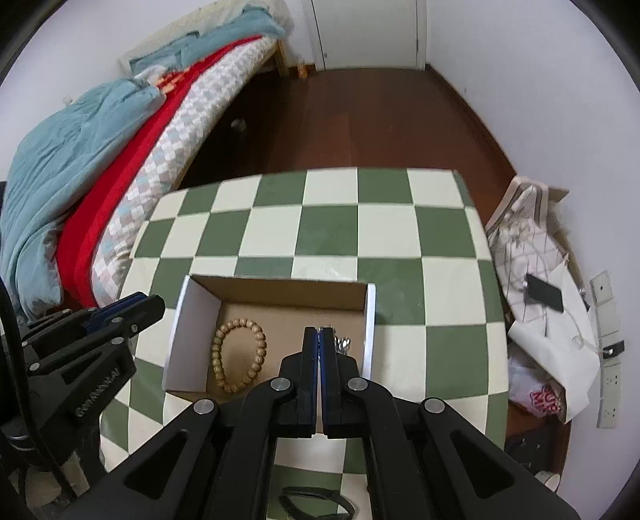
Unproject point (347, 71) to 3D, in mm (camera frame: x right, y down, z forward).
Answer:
(237, -1630, 1498)

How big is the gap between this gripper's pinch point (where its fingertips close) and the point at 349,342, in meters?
0.121

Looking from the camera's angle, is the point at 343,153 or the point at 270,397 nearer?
the point at 270,397

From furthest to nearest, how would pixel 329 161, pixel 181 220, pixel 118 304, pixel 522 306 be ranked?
pixel 329 161 → pixel 522 306 → pixel 181 220 → pixel 118 304

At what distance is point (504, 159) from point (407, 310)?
3.626 feet

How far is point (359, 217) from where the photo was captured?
30.7 cm

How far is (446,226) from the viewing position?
0.283 m

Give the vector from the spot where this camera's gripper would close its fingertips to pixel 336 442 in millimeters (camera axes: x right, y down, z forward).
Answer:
(16, 131, 72)

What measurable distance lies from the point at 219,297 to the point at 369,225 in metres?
0.201

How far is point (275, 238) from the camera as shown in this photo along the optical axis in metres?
0.312

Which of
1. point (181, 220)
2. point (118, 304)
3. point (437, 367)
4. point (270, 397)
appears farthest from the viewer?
point (181, 220)

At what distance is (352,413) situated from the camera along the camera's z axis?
70 mm

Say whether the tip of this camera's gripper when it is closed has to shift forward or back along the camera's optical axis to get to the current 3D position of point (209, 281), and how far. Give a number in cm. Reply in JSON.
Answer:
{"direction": "forward", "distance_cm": 10.3}

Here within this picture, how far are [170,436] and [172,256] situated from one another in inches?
13.51

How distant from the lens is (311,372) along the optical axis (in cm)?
8.9

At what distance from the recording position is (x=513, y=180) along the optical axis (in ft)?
1.486

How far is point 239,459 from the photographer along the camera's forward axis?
46mm

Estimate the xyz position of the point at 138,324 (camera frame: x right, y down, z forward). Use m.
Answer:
(-0.115, 0.033, 0.124)

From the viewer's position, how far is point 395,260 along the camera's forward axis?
0.274m

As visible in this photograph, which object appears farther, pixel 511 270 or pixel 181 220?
pixel 511 270

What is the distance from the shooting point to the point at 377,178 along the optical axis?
33.2cm

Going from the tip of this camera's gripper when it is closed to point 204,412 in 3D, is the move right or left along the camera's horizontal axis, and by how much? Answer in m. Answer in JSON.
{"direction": "left", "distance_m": 0.036}

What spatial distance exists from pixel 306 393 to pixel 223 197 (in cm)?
36.4

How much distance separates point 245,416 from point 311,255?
0.791 ft

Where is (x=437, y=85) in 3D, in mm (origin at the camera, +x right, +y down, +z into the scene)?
(878, -1377, 1274)

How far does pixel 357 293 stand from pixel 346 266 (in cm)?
7.0

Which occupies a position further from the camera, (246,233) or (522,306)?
(522,306)
